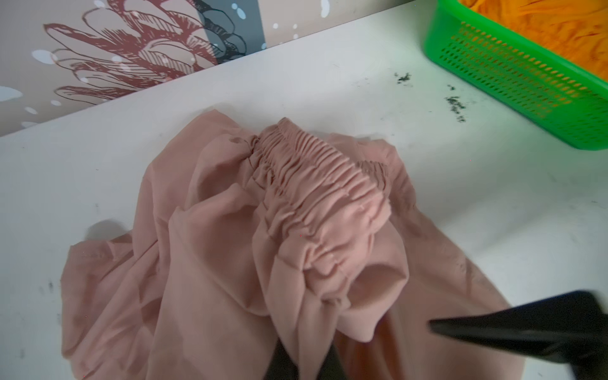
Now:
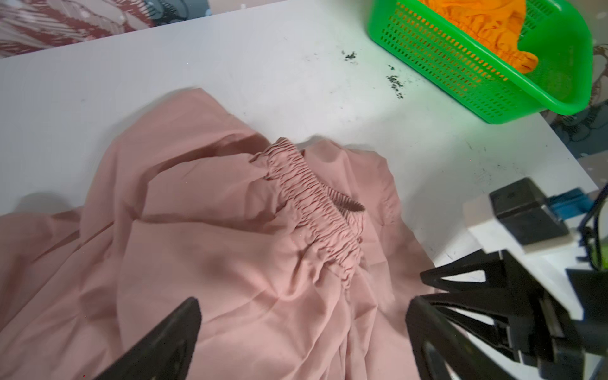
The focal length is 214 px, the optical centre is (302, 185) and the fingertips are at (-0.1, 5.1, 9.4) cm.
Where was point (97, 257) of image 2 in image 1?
[150, 270]
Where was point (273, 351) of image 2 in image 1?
out of view
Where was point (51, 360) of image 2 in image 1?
[122, 364]
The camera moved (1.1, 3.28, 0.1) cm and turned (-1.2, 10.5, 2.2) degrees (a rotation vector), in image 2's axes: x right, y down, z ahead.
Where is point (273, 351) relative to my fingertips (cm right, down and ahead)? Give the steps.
Same point in image 1: out of view, so can't triangulate
Estimated depth ≈ 17.5 cm
Right of the camera ≈ -2.4 cm
Down from the camera ≈ 12.7 cm
Offset = (right, down, depth) - fingertips = (-2.4, 12.7, 17.5) - (-0.1, 5.1, 9.4) = (-2.3, 7.6, 8.1) cm
Would the fingertips close on that exact spot? no
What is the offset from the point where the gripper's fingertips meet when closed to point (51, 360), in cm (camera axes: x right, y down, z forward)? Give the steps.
Same point in image 1: (122, 364)
Lens distortion: small
Without the rotation = (122, 364) rotated by (1.2, -10.5, -2.2) degrees = (56, 399)
Shift in y = 399 - 360 = 39 px
Pixels from centre = 399 - 185 = 214 px
Depth = (focal length * move down - pixels from centre * move ahead) / shift = (214 * 3.28 - 214 * 0.1) / 39 = (701.92 - 21.4) / 39 = 680.52 / 39 = 17.4 cm
Right of the camera ≈ -20.5 cm
Down from the camera ≈ 13.3 cm
Offset = (right, down, depth) - fingertips = (-20.5, 13.3, 17.4) - (-0.1, 5.1, 9.4) = (-20.4, 8.2, 8.0) cm
Would the fingertips close on that exact spot? no
